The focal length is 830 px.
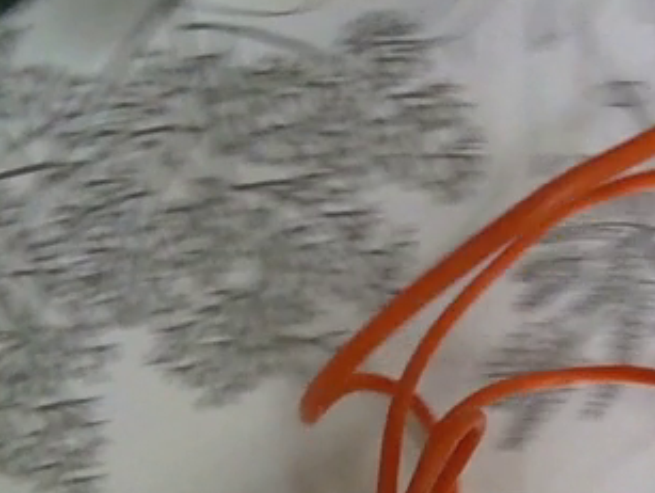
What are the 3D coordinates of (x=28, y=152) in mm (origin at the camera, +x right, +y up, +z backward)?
(-34, 10, -100)

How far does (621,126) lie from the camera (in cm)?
9.5

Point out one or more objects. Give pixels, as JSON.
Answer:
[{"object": "orange cable", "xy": [600, 199]}]

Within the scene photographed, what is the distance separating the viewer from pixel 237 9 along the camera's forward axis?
0.10 metres

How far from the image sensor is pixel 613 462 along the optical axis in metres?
0.09

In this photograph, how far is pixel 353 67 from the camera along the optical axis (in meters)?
0.10

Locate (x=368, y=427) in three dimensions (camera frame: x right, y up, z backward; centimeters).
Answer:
(0.5, -2.1, -9.6)

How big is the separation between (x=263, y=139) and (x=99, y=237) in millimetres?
22

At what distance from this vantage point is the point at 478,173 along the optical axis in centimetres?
9.6

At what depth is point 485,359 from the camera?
96 mm

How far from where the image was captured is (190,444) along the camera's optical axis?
98mm

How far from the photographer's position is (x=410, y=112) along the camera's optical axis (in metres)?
0.10

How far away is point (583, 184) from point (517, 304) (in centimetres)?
1.6

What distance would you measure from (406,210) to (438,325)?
0.045 ft
